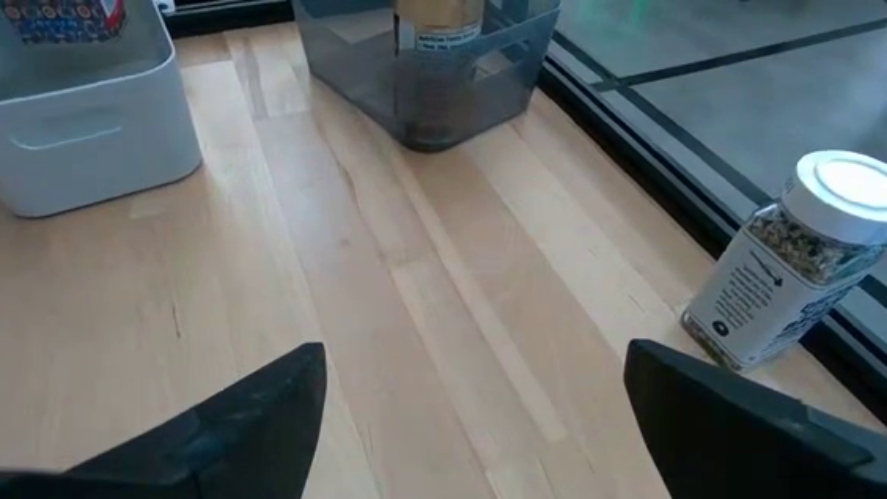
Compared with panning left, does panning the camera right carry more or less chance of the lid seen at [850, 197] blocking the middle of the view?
more

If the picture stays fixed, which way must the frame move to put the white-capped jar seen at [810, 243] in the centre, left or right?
right

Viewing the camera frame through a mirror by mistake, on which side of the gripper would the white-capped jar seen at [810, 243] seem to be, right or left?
left

